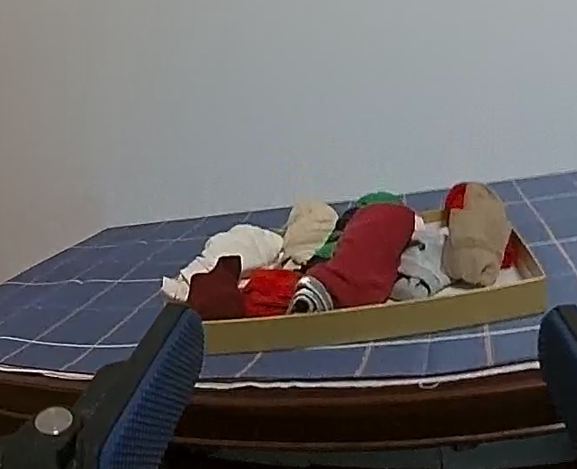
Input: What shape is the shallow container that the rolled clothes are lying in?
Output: Rectangular
Input: Tell me how far into the scene the shallow tan tray at x=381, y=325 sits, measured from the camera. In millimetres, please. Leave out the unit.
Output: 402
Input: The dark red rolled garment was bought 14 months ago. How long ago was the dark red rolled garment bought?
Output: 14 months ago
Input: Please estimate how far the surface at x=342, y=373 lies from the shallow tan tray at x=381, y=325. In millimetres, please. Leave out the unit.
Output: 51
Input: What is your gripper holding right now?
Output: Your gripper is not holding anything.
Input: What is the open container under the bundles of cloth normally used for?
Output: It is normally used for holding and keeping items together.
